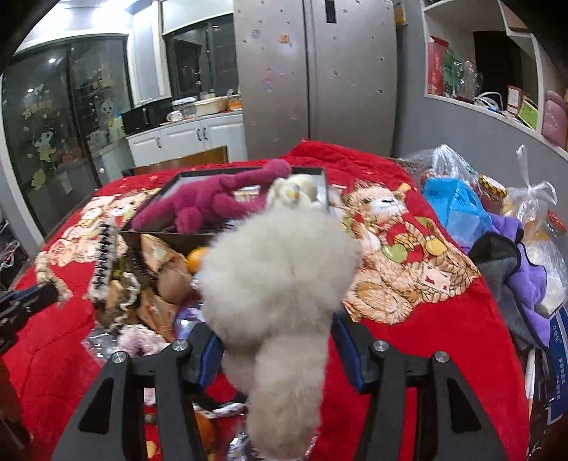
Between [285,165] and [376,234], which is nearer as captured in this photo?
[376,234]

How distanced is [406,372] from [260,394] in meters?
0.055

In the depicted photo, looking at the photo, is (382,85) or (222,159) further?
(382,85)

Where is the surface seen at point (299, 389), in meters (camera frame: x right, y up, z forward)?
(0.007, -0.048, 0.061)

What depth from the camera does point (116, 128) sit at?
158.3 centimetres

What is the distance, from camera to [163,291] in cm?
19.8

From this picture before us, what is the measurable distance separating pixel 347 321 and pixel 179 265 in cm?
20.7

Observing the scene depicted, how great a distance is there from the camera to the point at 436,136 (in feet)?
2.236

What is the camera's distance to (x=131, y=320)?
0.178 m

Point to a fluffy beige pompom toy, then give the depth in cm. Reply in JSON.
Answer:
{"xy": [280, 270], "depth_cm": 6.9}

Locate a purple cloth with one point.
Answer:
(529, 284)

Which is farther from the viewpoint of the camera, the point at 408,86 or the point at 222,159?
the point at 408,86

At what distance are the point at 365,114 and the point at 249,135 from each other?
69.6 centimetres

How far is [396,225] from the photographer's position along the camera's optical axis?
0.283 m

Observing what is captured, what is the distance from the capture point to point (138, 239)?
270 mm

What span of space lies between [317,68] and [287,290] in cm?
125.9

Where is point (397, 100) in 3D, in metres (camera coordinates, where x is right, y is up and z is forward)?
(0.707, 0.865, 0.951)

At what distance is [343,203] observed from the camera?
0.353 m

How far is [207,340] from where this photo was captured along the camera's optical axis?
0.257 feet
